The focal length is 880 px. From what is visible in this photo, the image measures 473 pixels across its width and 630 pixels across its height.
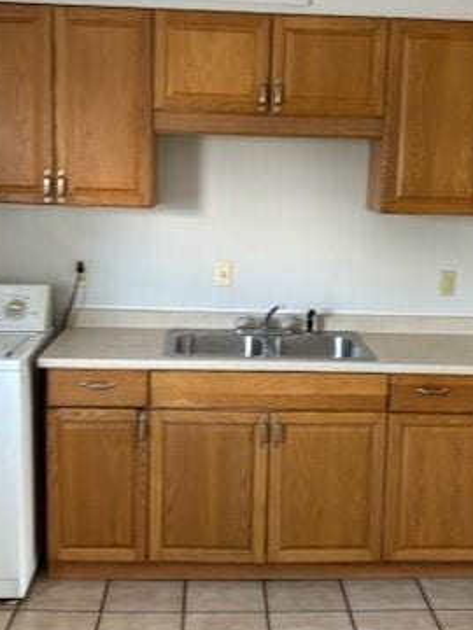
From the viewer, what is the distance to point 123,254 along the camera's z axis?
3.66 m

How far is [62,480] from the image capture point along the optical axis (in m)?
3.23

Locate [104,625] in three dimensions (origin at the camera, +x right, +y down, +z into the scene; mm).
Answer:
(-447, 1054, 3012)

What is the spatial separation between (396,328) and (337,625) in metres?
1.27

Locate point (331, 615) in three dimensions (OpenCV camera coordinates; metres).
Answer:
(0.34, 1.06, 3.10)

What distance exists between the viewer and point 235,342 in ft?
11.9

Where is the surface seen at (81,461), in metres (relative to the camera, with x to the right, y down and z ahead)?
(-0.56, 0.53, 3.23)

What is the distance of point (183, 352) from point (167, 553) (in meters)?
0.76

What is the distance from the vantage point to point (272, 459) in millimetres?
3227

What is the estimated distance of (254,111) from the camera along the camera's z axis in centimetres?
326

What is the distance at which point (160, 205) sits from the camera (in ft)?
11.9

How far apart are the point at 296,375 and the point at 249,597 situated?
834 mm

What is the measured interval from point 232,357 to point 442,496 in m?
0.94

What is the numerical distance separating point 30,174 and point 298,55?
43.1 inches

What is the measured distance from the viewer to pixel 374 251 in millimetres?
3681

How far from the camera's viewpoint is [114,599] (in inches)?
126

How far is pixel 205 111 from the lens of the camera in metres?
3.26

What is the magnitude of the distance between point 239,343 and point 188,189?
669 mm
